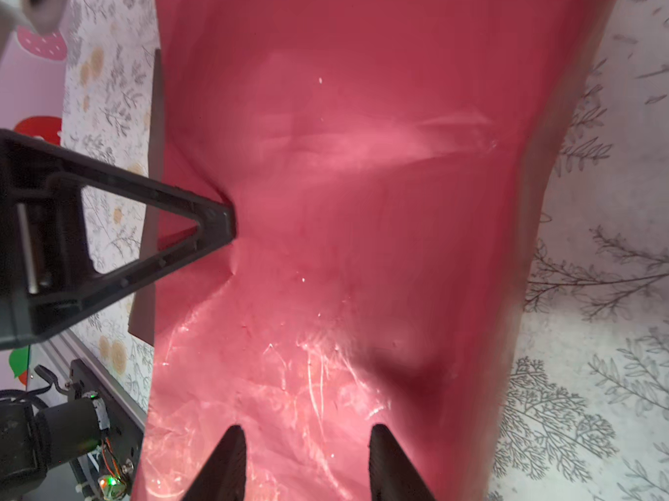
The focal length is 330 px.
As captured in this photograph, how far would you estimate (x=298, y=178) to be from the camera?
12.1cm

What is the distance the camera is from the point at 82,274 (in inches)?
4.69

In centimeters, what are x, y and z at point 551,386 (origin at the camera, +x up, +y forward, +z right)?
(-5.9, 16.0, 9.9)

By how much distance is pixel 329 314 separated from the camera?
4.68 inches

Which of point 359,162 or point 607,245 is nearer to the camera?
point 359,162

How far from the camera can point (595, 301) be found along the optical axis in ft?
0.501

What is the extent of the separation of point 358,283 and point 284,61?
0.076m

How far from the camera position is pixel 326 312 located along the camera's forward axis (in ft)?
0.391

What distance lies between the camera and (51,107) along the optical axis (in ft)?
1.700

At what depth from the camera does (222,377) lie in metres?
0.148

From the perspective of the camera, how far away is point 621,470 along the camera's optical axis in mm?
148

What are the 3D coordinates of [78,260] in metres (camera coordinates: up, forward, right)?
(-0.004, 0.117, -0.096)

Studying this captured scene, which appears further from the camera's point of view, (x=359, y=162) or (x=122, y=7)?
(x=122, y=7)

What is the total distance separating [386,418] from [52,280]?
0.124 meters

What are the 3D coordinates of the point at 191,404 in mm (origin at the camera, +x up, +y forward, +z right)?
(-70, 153, -70)

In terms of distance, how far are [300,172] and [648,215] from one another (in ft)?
0.463

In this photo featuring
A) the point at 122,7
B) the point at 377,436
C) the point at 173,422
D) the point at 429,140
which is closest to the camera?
the point at 377,436

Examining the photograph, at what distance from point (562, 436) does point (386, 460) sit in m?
0.125

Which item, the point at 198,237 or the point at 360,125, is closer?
the point at 360,125

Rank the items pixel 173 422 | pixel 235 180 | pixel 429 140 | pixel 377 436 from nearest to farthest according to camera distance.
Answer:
pixel 377 436 → pixel 429 140 → pixel 235 180 → pixel 173 422

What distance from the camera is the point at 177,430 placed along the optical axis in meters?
0.155

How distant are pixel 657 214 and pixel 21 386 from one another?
88.5 cm
